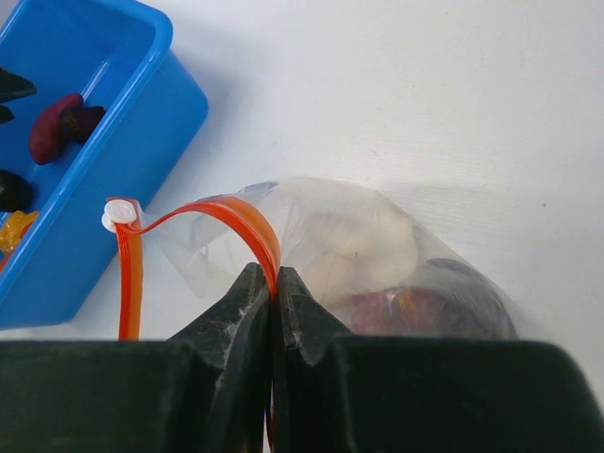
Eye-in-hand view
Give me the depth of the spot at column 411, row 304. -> About 34.0 cm
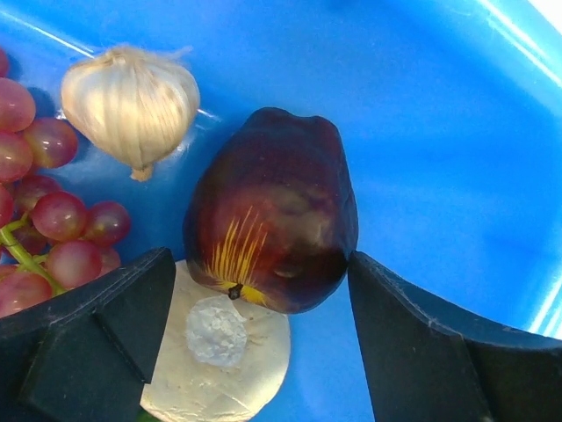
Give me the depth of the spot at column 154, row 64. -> About 12.8 cm
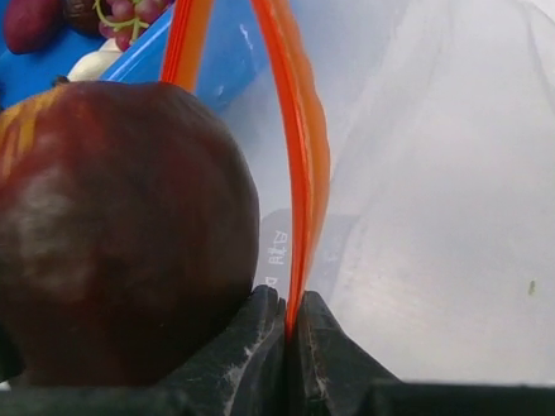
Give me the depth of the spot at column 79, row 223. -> About 10.5 cm
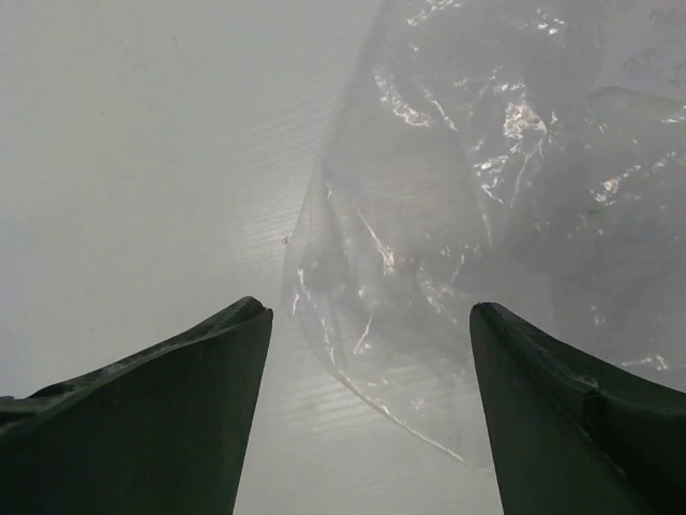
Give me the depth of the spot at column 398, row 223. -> About 24.5 cm
